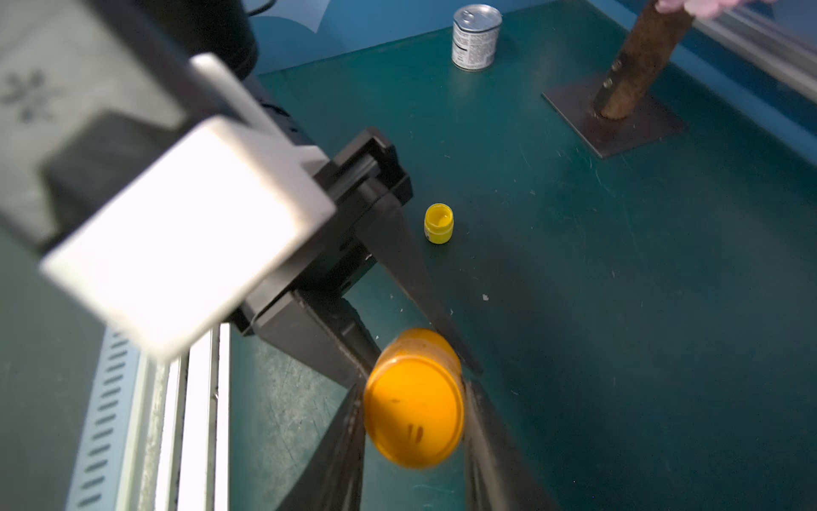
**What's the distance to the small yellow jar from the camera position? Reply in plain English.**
Depth: 319 millimetres.

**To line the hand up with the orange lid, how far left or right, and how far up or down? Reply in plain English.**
Slide 2 millimetres to the right and 10 millimetres up.

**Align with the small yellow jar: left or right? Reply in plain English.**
Right, no doubt.

